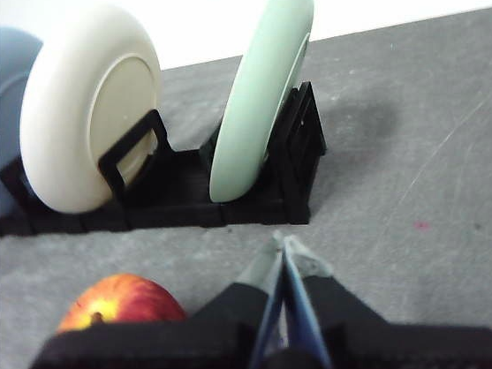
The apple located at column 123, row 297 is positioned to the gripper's left.
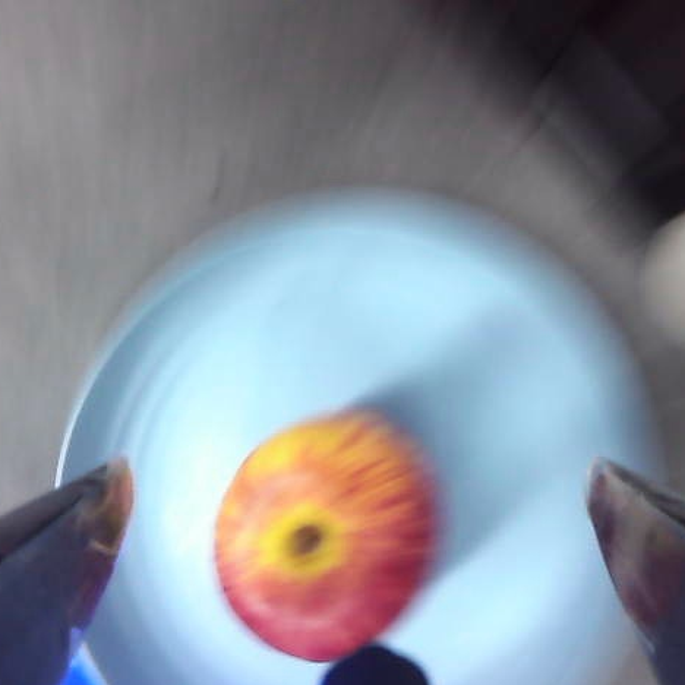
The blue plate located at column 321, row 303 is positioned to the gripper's left.
